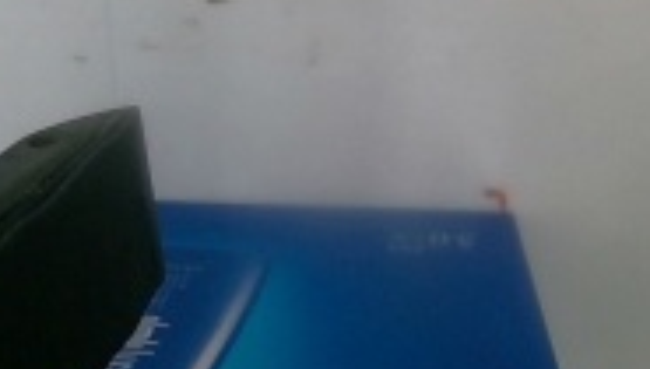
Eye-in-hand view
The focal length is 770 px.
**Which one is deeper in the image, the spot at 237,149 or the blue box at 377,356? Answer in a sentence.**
The farther one is the spot at 237,149.

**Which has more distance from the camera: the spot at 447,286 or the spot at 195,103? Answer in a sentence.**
It would be the spot at 195,103.

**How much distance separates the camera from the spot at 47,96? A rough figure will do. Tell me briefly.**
Roughly 31 centimetres.

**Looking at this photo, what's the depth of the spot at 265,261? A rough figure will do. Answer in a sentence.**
Its depth is about 28 centimetres.

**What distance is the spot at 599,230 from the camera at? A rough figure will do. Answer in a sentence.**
I'd estimate 31 centimetres.

